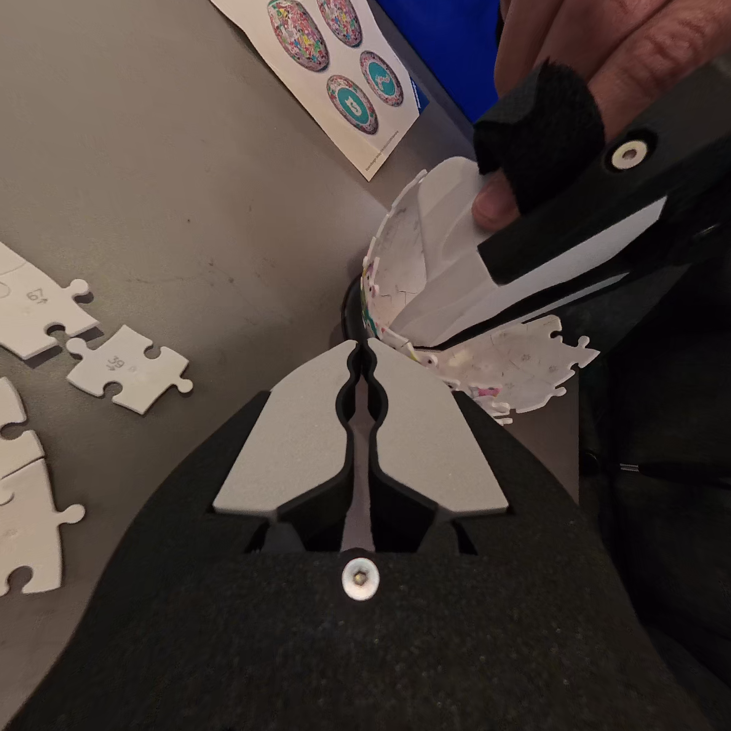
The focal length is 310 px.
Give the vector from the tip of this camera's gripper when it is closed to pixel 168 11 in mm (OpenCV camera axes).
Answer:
(-100, -173, 15)

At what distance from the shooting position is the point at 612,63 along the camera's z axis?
76 millimetres

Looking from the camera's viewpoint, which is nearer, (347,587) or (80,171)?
(347,587)

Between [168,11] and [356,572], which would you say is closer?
[356,572]

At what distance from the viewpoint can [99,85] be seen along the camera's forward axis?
13.3 centimetres

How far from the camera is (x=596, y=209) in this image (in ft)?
0.233

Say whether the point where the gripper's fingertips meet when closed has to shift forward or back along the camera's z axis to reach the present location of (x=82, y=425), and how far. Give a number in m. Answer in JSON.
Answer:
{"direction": "back", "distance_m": 0.033}

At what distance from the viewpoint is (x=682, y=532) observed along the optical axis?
29.3 centimetres

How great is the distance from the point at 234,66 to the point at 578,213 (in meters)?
0.210

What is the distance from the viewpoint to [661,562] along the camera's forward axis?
0.301 meters

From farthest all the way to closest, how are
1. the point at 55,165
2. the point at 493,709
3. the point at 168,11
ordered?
the point at 168,11 → the point at 55,165 → the point at 493,709

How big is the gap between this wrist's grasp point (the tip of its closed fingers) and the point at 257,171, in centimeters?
11.8

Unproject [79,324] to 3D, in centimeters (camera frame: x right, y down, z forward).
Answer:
(-10.3, -1.5, 11.0)

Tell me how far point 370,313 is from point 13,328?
12.5cm

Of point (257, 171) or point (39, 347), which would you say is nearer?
point (39, 347)

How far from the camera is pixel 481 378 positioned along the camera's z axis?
191 millimetres

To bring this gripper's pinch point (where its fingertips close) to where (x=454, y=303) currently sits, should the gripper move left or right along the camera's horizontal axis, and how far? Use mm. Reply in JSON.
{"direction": "right", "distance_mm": 31}

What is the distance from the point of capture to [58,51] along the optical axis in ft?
0.416

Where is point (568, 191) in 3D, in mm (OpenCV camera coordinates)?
(50, -43, 75)

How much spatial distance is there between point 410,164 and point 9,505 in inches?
11.98

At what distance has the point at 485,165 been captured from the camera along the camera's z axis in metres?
0.100

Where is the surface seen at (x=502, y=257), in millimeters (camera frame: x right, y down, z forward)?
(40, -31, 89)

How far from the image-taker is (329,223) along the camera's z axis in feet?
0.636

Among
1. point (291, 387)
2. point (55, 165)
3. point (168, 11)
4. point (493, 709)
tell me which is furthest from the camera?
point (168, 11)

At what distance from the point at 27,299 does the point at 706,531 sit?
0.493 metres

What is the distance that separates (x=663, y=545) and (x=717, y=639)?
0.227ft
